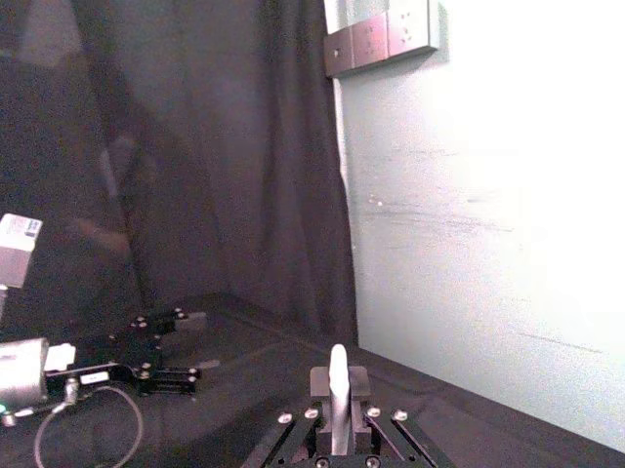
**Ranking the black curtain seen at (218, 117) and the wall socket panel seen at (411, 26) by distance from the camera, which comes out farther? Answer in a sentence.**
That's the black curtain.

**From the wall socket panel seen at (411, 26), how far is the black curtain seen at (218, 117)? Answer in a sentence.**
They're about 0.429 m apart.

